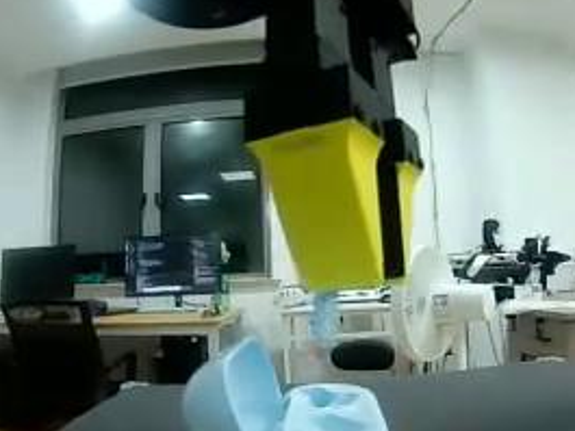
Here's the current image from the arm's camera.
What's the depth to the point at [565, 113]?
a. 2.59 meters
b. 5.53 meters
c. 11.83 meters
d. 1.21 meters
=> a.
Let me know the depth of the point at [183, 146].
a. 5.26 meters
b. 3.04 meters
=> b.
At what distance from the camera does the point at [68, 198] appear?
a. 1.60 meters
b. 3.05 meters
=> b.
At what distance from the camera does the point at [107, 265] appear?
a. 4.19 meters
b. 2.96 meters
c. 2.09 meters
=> b.
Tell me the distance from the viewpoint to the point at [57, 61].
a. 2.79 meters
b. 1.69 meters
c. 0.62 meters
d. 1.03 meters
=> a.
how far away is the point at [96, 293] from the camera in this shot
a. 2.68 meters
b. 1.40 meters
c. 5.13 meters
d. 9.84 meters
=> a.
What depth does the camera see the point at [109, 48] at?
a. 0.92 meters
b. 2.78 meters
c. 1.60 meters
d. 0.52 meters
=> b.
